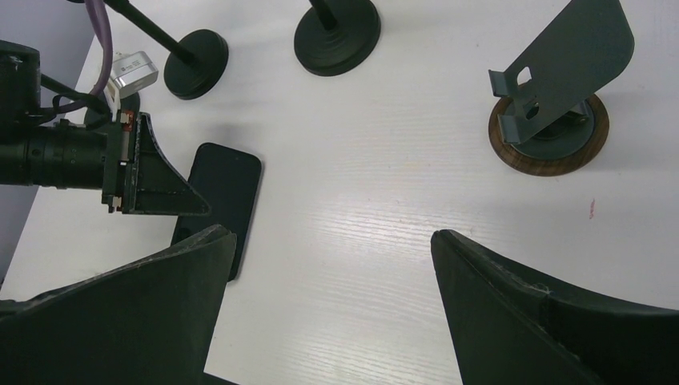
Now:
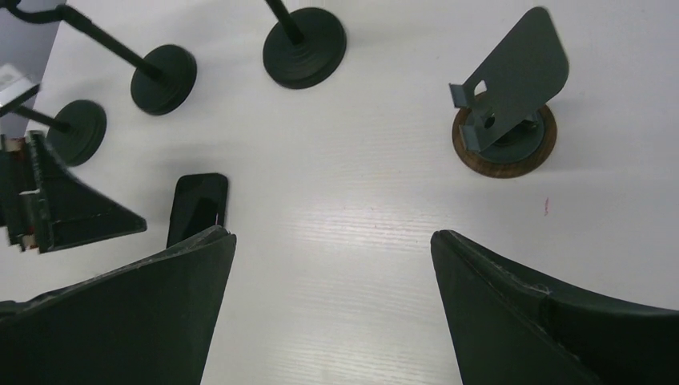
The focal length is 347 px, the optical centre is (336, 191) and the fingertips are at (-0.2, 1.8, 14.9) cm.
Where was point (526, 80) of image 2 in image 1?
[579, 63]
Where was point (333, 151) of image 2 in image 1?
[360, 141]
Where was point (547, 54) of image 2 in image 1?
[607, 31]
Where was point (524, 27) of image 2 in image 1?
[582, 3]
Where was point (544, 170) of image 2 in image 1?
[590, 169]
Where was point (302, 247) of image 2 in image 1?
[322, 238]
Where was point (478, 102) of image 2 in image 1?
[520, 90]
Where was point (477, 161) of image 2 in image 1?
[515, 156]
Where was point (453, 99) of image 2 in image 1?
[492, 86]
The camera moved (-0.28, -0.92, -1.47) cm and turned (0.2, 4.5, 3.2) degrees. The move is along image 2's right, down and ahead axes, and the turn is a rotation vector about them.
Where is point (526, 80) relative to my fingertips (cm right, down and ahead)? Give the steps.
In image 1: (579, 63)
Lens distortion: small
With the camera's turn undone = (579, 63) rotated by (-0.2, -4.5, -3.2) degrees = (533, 59)
Shift in y = 59 − 80 = -21 px
Pixels from centre = 59 − 191 = -132 px
Depth = (focal length × move down − pixels from centre × move ahead) / shift = (347 × (-0.92) − (-132) × (-1.47)) / (-21) = (-319.24 − 194.04) / (-21) = -513.28 / (-21) = 24.4 cm
Right of the camera = (x − centre x) × depth / focal length = (526 − 336) × 24.4 / 347 = 13.4 cm
Down from the camera = (y − centre y) × depth / focal length = (80 − 191) × 24.4 / 347 = -7.8 cm
From the fingertips = (right, down, depth) − fingertips = (13.4, -7.8, 24.4) − (-0.2, 1.8, 14.9) = (13.6, -9.6, 9.5) cm
Would the fingertips close on that exact spot? no
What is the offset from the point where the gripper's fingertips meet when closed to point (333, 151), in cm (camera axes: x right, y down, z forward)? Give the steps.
In image 1: (360, 141)
Lens distortion: small
With the camera's turn undone = (360, 141) rotated by (-0.2, -4.5, -3.2) degrees = (330, 142)
Shift in y = 142 − 151 = -9 px, too small to triangulate
Estimated depth ≈ 39.7 cm
Right of the camera = (x − centre x) × depth / focal length = (333 − 336) × 39.7 / 347 = -0.3 cm
Down from the camera = (y − centre y) × depth / focal length = (151 − 191) × 39.7 / 347 = -4.6 cm
From the fingertips = (right, down, depth) − fingertips = (-0.3, -4.6, 39.7) − (-0.2, 1.8, 14.9) = (-0.1, -6.4, 24.8) cm
Would the fingertips close on that exact spot? no
